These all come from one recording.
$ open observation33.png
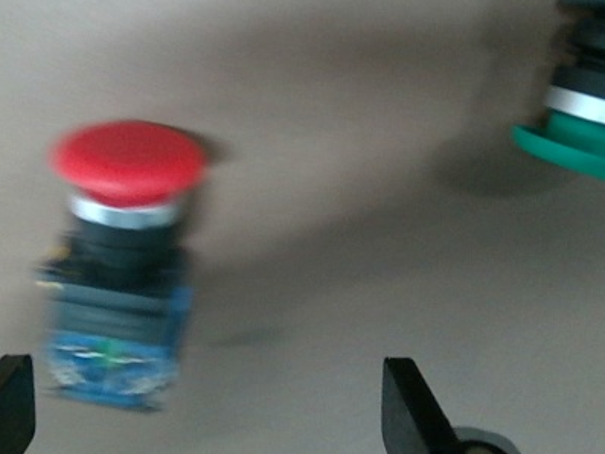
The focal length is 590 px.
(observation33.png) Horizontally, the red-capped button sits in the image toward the left.
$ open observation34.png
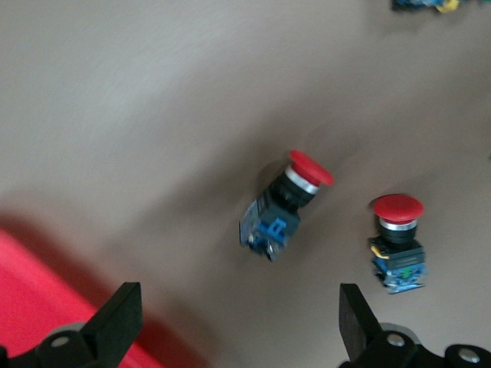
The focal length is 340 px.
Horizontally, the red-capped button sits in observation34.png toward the right.
